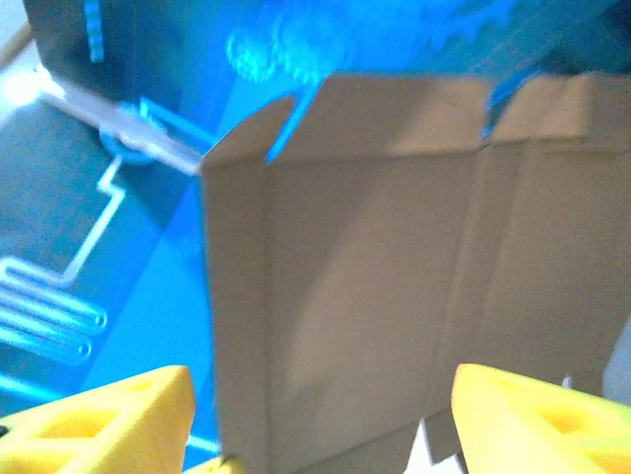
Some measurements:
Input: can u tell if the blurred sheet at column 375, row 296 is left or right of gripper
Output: right
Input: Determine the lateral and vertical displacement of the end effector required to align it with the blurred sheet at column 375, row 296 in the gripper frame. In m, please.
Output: 0.037 right and 0.078 down
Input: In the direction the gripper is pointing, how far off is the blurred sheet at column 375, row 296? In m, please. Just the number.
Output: 0.151
